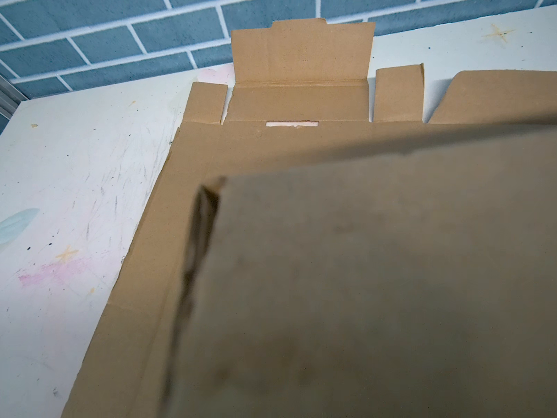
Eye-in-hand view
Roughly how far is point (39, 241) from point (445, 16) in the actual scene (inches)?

21.6in.

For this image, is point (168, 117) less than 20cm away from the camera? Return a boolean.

False

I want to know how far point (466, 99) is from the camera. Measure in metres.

0.227m.

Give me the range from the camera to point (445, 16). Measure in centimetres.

33.1cm.

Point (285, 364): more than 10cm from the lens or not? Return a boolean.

False

